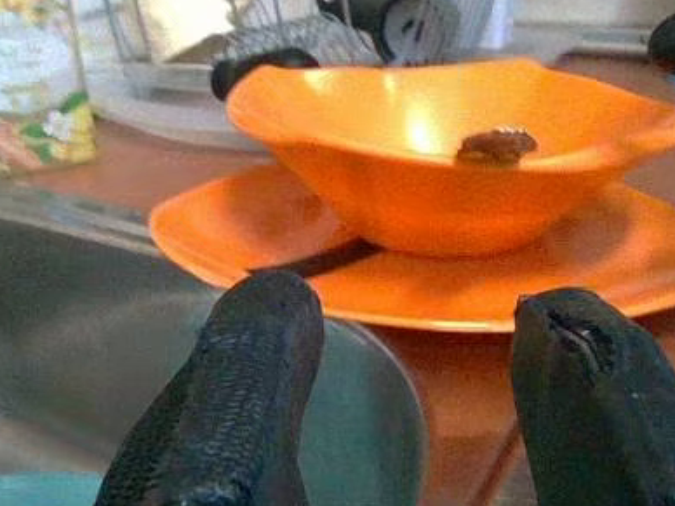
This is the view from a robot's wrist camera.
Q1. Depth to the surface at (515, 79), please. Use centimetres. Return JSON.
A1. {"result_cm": 37.7}

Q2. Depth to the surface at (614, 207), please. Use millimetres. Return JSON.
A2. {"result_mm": 328}

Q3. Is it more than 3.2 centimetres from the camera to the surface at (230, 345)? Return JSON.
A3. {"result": true}

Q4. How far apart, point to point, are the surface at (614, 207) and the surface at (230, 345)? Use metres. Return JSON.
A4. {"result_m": 0.291}

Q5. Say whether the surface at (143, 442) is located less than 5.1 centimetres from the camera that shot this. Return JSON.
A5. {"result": false}

